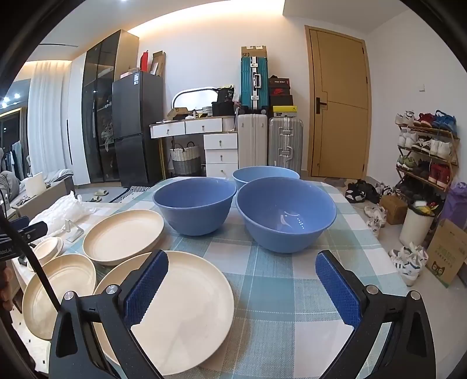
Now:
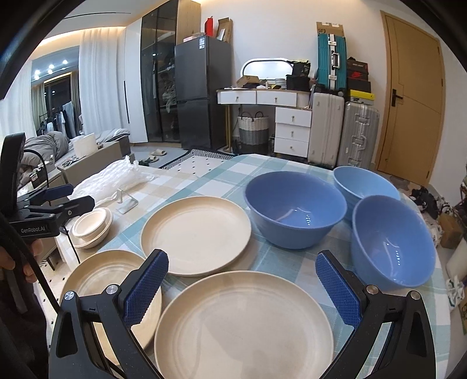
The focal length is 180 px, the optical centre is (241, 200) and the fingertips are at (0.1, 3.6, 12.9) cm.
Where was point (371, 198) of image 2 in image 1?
[258, 180]
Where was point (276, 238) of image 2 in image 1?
[183, 227]
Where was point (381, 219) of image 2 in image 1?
[273, 196]
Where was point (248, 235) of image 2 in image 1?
[161, 229]
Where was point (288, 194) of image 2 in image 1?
[191, 194]
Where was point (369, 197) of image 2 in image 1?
[257, 180]
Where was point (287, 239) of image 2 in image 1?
[190, 225]
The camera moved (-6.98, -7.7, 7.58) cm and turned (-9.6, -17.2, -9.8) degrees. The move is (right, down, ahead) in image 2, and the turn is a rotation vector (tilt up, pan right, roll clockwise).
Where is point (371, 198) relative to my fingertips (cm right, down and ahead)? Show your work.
Same point in image 1: (258, 180)
Lens distortion: too large to triangulate
Depth by eye ~ 23.7 cm
Right of the camera ~ 21.0 cm
Down from the camera ~ -0.4 cm
Offset = (right, down, depth) - fingertips = (21.0, -0.4, 23.7) - (0.1, 3.6, 12.9) = (20.9, -4.0, 10.8) cm
Between the fingers? no
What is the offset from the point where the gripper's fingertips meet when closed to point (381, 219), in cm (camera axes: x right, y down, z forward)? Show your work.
Same point in image 1: (273, 196)
Lens distortion: too large to triangulate
Depth by eye ~ 24.1 cm
Right of the camera ~ 24.3 cm
Down from the camera ~ 3.1 cm
Offset = (right, down, depth) - fingertips = (24.3, 3.1, 24.1) - (0.1, 3.6, 12.9) = (24.2, -0.5, 11.2) cm
Between the fingers? no
